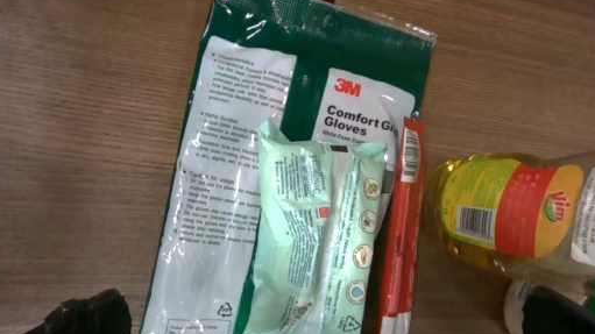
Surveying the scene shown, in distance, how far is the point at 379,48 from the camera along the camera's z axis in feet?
0.765

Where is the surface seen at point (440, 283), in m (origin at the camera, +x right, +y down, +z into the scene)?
(0.099, 0.080, 0.250)

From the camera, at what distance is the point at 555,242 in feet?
0.471

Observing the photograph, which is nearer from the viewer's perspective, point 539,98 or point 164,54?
point 164,54

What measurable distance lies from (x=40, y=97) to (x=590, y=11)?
1.236 feet

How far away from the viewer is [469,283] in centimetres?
25.4

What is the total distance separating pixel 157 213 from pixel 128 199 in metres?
0.017

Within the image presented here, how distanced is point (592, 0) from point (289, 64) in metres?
0.246

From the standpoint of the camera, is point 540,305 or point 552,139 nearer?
point 540,305

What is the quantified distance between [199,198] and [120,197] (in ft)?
0.154

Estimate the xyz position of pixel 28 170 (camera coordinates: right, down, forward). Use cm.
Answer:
(-14.4, 0.2, 21.3)

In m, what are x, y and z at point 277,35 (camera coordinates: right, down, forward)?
(-0.011, -0.076, 0.222)

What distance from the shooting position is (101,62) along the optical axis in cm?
22.0

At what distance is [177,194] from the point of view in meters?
0.209

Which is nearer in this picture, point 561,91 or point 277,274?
point 277,274

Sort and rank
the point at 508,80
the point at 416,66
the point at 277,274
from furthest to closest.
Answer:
the point at 508,80
the point at 416,66
the point at 277,274

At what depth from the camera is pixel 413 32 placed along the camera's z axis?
0.788ft

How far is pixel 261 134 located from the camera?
0.197 meters

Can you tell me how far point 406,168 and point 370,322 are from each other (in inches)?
3.86

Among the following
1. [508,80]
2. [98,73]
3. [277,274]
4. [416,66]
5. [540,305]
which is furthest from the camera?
[508,80]

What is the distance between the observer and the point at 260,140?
196mm

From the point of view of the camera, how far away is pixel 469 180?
19.9cm

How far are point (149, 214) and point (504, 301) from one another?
0.247 meters
